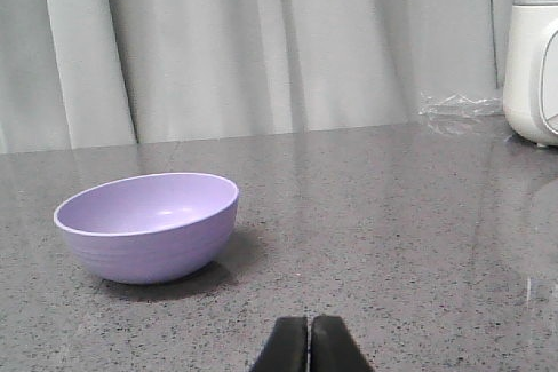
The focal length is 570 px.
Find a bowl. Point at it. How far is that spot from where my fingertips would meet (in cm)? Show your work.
Where the fingertips would meet: pixel (310, 359), depth ≈ 12.0 cm
Bowl: pixel (154, 212), depth ≈ 48.3 cm
Forward = object depth - fingertip depth = 48.3 - 12.0 = 36.3 cm
Right of the fingertips ≈ -13.1 cm
Down from the fingertips ≈ -3.4 cm
Distance = sqrt(forward^2 + right^2 + down^2) = sqrt(36.3^2 + (-13.1)^2 + (-3.4)^2) = 38.7 cm
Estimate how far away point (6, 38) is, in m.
0.791
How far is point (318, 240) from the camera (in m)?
0.482
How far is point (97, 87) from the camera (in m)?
0.819
